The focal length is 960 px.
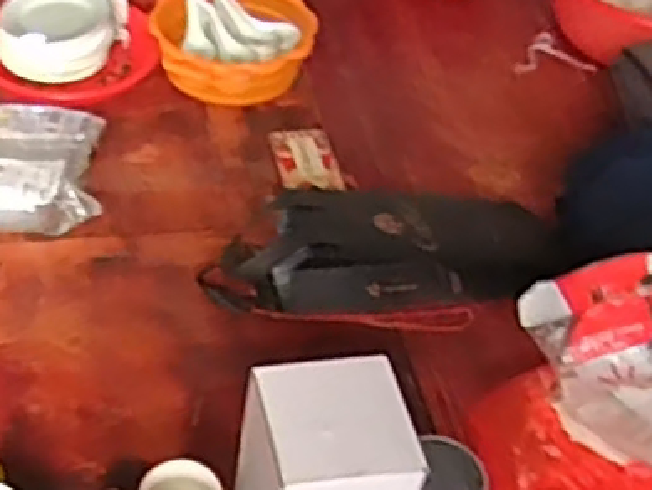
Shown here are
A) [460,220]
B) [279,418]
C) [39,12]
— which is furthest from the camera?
[39,12]

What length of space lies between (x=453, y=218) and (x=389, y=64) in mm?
431

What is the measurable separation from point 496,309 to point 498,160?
0.315 m

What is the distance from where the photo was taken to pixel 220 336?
97.3 centimetres

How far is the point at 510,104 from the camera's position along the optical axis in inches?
54.91

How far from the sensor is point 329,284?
1.028 meters

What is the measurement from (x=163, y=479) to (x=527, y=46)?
97.5 cm

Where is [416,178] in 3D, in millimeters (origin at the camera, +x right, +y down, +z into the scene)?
(107, -79, 1193)

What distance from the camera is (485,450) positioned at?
0.920 metres

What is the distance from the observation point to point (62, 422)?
869 mm

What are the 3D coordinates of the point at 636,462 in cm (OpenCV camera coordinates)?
(27.6, 19.7, 88.5)

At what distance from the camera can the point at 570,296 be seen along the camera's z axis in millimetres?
943

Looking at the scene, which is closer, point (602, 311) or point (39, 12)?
point (602, 311)

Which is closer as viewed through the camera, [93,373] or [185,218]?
[93,373]

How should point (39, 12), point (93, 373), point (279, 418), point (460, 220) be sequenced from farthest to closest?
point (39, 12) > point (460, 220) > point (93, 373) > point (279, 418)

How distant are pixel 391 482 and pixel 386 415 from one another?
0.049 m

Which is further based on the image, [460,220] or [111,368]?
[460,220]

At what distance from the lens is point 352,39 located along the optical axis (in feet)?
4.757

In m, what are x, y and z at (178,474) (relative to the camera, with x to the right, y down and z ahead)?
(-0.115, 0.179, 0.728)

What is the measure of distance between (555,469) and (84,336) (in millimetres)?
473

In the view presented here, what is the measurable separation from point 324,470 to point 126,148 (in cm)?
65.9

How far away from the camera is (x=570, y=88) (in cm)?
136.8

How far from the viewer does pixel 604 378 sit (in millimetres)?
945
